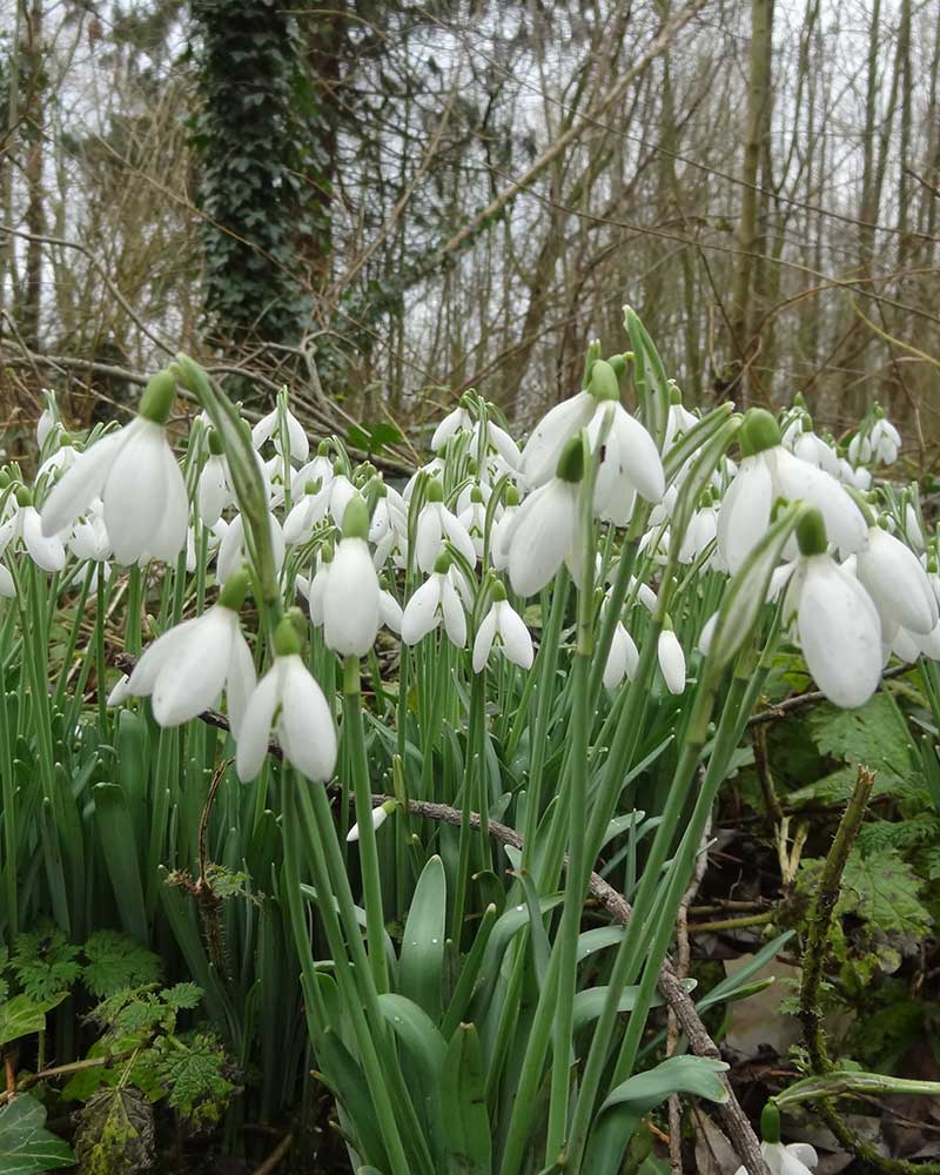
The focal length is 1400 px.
[request] Work out how long the white flower bell located at (128,484) is. I need it in centimeters. Number only.
[reply] 3.3
[request] Give me a length estimate for the white snowdrop petal located at (839,633). I need it in centimeters. Number only.
[reply] 2.4
[request] What does the green leaf located at (425,940) measure across in centimeters? Number only.
[reply] 0.9
[request] Does the white flower bell located at (128,484) fit in 4 centimeters of space side to side?
[reply] yes
[request] Quick check: width of the white snowdrop petal located at (839,633) in centimeters? Number only.
[reply] 1.2
